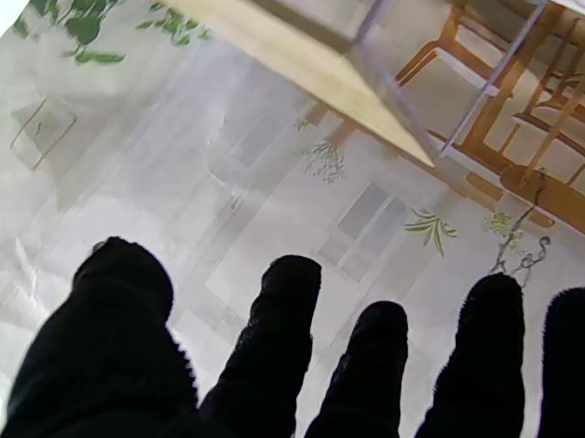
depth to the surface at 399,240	28in.
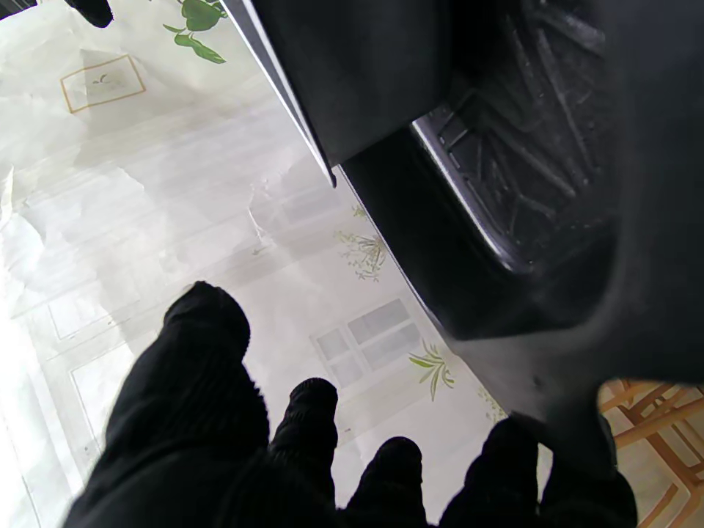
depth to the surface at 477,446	21in.
